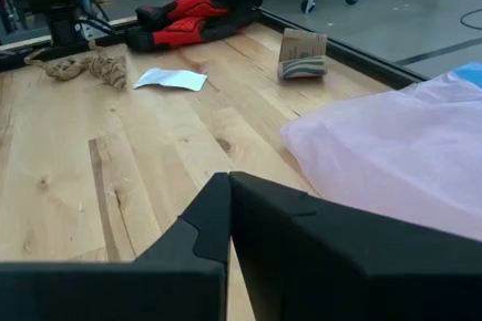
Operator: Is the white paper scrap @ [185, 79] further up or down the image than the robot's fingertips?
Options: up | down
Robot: up
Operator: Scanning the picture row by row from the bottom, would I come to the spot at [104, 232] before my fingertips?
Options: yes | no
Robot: yes
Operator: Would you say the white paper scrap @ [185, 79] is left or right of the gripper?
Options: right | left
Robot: left
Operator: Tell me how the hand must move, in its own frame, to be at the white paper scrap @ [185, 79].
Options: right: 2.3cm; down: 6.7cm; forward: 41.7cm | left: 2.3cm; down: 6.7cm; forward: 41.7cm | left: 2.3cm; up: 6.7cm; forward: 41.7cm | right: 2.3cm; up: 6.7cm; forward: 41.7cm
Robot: left: 2.3cm; down: 6.7cm; forward: 41.7cm
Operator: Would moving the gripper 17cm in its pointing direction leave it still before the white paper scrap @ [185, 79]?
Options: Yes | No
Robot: Yes
